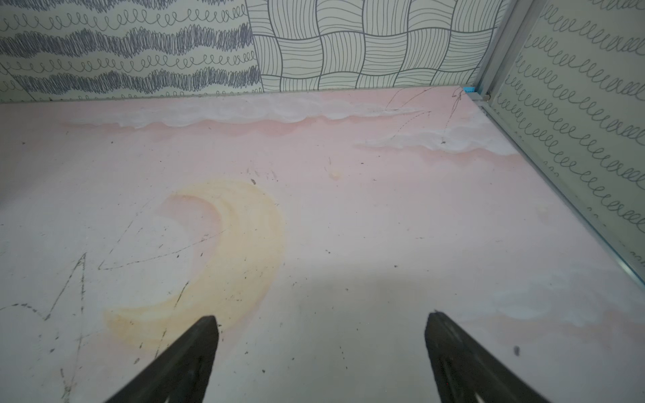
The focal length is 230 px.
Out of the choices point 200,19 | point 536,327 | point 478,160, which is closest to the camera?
point 536,327

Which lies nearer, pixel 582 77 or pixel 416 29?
pixel 582 77

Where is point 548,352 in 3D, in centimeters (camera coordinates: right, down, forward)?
(14.8, 9.3, 14.5)

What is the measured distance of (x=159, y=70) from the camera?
378mm

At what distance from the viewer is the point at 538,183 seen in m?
0.23

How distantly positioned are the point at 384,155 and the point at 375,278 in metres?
0.14

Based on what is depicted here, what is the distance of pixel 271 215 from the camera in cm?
21.9

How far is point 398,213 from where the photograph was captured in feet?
0.71

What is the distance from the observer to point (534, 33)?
1.074 feet

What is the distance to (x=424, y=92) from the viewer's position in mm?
360

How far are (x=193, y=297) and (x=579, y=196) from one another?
44.0cm

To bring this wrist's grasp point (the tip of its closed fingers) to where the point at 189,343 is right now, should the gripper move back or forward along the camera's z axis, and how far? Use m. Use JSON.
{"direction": "back", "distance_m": 0.018}

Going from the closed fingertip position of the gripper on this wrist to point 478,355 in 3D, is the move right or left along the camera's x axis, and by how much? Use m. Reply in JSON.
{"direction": "right", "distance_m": 0.048}

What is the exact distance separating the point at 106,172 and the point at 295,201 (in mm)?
228

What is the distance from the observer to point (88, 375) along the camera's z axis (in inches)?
5.64

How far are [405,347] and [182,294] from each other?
0.17 meters

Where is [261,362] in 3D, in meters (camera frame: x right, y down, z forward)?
(-0.037, 0.100, 0.145)

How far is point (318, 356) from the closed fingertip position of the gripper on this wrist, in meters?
0.07

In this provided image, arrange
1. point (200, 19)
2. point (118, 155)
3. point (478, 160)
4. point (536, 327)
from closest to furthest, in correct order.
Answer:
point (536, 327)
point (478, 160)
point (118, 155)
point (200, 19)

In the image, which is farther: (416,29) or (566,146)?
(416,29)

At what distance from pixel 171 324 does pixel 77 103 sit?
0.42m

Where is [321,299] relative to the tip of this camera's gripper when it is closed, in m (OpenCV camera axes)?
(0.001, 0.021, 0.074)

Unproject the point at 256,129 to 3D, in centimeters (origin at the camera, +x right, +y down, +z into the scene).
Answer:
(-8.6, -8.6, 30.9)

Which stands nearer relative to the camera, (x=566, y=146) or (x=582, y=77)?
(x=582, y=77)

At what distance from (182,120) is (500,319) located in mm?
410

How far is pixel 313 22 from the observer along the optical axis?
33.8cm

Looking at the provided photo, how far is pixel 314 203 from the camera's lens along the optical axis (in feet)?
0.74
